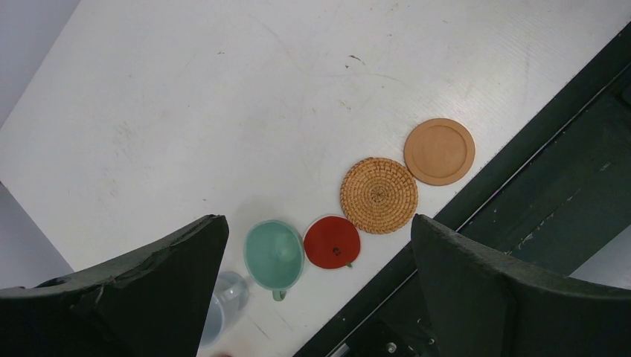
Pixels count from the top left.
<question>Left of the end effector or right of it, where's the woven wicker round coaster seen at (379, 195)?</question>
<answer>right</answer>
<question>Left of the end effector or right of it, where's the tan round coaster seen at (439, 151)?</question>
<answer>right</answer>
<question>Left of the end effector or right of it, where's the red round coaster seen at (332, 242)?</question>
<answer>right</answer>
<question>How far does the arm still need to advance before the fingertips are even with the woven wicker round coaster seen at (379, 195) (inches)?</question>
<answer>~7.7 inches</answer>
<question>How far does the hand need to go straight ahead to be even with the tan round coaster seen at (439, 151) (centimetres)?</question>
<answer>~22.8 centimetres</answer>
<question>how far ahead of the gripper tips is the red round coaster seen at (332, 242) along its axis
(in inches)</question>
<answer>~6.1 inches</answer>
